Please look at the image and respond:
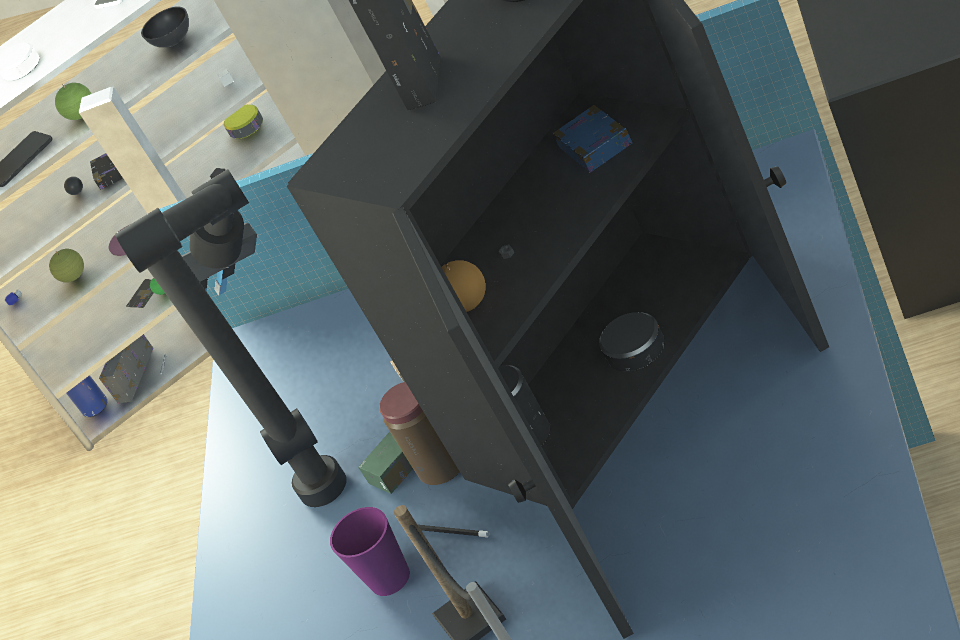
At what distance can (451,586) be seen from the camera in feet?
7.57

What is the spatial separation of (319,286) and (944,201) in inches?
45.08

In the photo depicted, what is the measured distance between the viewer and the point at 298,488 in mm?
2711

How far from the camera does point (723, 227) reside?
8.906 ft

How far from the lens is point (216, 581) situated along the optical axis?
2696 millimetres

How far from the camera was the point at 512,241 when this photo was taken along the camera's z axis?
8.221 feet

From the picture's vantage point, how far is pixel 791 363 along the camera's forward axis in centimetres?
256.2

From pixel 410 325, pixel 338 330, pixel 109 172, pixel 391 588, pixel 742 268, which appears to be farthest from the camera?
pixel 109 172

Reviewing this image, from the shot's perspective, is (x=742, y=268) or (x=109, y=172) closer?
(x=742, y=268)

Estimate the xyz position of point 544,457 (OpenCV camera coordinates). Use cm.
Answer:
(8.2, 17.4, 246.6)

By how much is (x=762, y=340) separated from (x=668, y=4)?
53.9cm

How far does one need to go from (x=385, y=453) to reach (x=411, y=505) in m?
0.09

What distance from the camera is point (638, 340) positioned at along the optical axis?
2635mm

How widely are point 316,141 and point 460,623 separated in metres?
1.59

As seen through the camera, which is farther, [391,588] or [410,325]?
[391,588]

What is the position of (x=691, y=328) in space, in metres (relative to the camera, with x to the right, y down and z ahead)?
(0.289, 0.012, 2.664)

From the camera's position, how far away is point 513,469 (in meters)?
2.53

